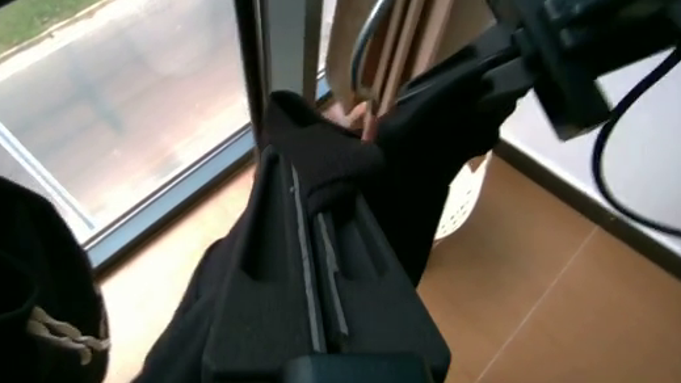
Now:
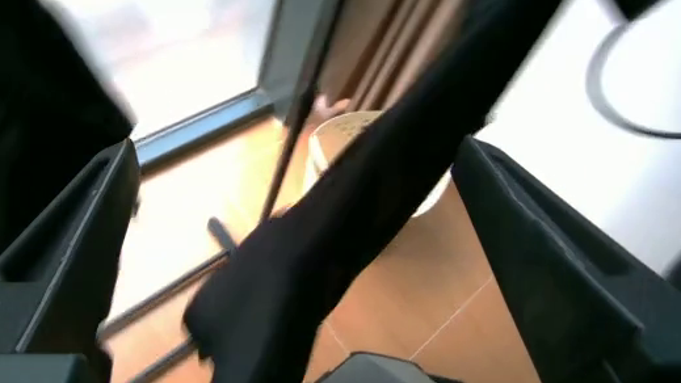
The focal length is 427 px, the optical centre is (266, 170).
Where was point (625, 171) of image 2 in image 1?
out of view
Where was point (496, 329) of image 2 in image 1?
[573, 337]
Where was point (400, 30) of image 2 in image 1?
[406, 25]
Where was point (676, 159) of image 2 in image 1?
out of view
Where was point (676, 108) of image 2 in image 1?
out of view
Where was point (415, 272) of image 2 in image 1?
[468, 281]
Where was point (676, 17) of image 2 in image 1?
out of view
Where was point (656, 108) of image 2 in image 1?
out of view
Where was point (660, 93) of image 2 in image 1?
out of view
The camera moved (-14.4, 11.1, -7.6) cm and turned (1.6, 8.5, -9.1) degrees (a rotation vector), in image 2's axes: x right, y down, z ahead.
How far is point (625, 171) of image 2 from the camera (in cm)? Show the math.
Same point in image 1: out of view, so can't triangulate
Estimated depth ≈ 118.0 cm
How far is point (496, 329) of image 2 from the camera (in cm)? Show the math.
Same point in image 1: (573, 337)
Lens distortion: small
Corrected for the turn = (573, 337) rotated by (-1.6, -8.5, 9.1) degrees = (461, 375)
Shift in y = 375 − 329 = 46 px
Pixels from centre = 375 − 170 = 205 px
Depth = (focal length × move down − pixels from centre × move ahead) ÷ shift = (427 × 11.1 − 205 × (-7.6)) ÷ 46 = (4739.7 − (-1558)) ÷ 46 = 6297.7 ÷ 46 = 136.9 cm
